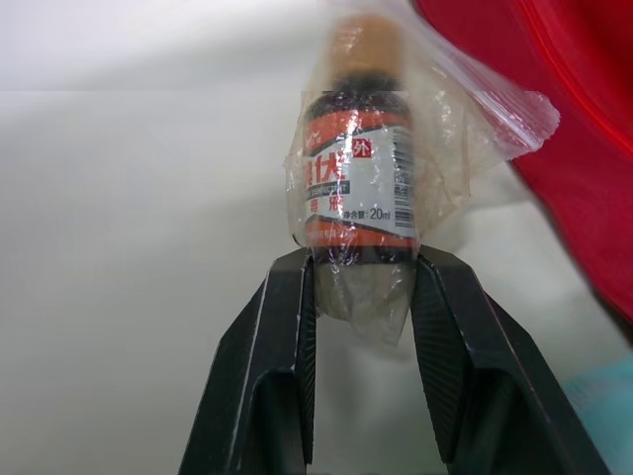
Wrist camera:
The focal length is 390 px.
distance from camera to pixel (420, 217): 0.094 metres
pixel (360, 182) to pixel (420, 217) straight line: 0.019 metres
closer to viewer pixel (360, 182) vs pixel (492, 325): pixel (492, 325)
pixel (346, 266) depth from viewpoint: 0.085 metres
